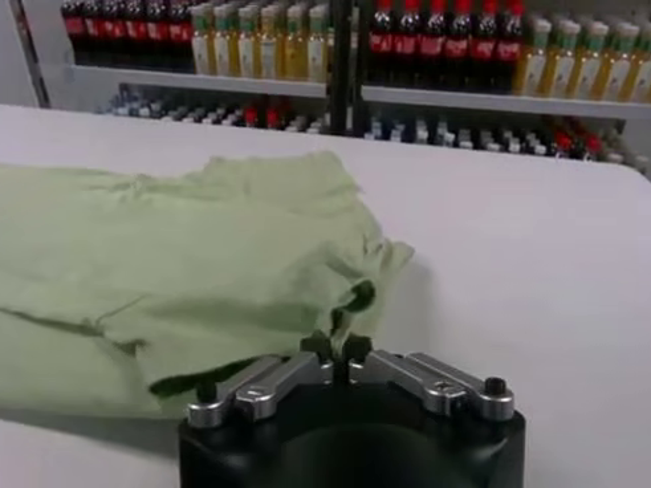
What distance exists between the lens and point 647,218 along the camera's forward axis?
50.3 centimetres

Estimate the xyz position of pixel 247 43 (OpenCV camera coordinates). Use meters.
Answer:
(-0.238, -0.609, 1.335)

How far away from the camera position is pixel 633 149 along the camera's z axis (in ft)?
4.809

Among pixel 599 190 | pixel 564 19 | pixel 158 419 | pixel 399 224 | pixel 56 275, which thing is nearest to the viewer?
pixel 158 419

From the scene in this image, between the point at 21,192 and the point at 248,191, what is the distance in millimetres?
249

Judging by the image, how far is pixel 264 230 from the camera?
1.389 feet

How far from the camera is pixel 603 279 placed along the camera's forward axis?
1.314ft

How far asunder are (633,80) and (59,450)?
58.97 inches

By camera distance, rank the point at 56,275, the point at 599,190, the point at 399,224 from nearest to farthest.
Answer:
the point at 56,275 < the point at 399,224 < the point at 599,190

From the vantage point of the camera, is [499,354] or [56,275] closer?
[499,354]

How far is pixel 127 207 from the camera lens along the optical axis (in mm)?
464

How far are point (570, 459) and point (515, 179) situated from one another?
402 millimetres

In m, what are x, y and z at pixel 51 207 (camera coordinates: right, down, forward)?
(-0.289, -0.038, 0.459)

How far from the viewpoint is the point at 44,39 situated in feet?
6.791

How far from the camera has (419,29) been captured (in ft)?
4.110

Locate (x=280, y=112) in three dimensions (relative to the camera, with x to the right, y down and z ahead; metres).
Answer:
(-0.153, -0.446, 1.493)

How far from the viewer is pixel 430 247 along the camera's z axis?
0.433 metres

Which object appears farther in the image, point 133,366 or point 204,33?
point 204,33

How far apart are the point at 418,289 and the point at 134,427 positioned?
0.236 metres

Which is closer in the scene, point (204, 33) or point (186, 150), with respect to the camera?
point (186, 150)

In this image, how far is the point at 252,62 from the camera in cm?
136.1

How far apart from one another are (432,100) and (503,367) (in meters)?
1.138

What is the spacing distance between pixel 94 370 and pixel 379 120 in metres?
1.423
